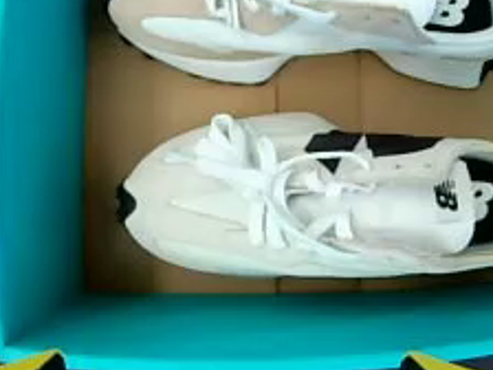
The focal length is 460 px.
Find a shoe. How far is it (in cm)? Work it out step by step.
Location: (282, 194)
Endpoints: (351, 133), (351, 276)
Size in the image = 276 − 133 = 143 px
Real size ≈ 8.2 cm
Depth = focal length × real size ÷ size in the image = 460 × 8.2 ÷ 143 = 26.4 cm
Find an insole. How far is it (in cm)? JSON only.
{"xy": [463, 18], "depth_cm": 28.7}
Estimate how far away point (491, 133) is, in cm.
33.5
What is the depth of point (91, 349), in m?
0.21
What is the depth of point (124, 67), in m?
0.33
